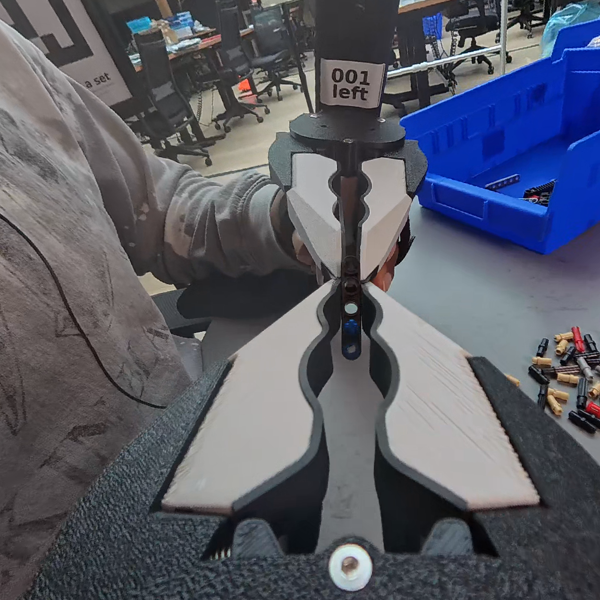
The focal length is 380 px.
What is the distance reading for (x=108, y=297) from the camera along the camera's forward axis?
285 millimetres

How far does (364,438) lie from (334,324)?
146 millimetres

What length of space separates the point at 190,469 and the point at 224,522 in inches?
0.51

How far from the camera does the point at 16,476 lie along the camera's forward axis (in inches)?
8.34

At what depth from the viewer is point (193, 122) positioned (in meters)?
3.797

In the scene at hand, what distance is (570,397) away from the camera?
21.6 cm

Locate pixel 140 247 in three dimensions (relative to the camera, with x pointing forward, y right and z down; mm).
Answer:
(426, -158, -50)

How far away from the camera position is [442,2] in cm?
233.3

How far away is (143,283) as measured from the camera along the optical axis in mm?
708

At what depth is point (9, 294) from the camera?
22.9 centimetres

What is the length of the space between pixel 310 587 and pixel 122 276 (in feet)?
0.965

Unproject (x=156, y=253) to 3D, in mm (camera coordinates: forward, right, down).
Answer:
(435, -147, -46)

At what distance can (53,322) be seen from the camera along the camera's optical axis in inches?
9.62

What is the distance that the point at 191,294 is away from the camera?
440mm

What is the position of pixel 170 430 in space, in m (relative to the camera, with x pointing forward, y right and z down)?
(0.079, -0.025, 0.027)
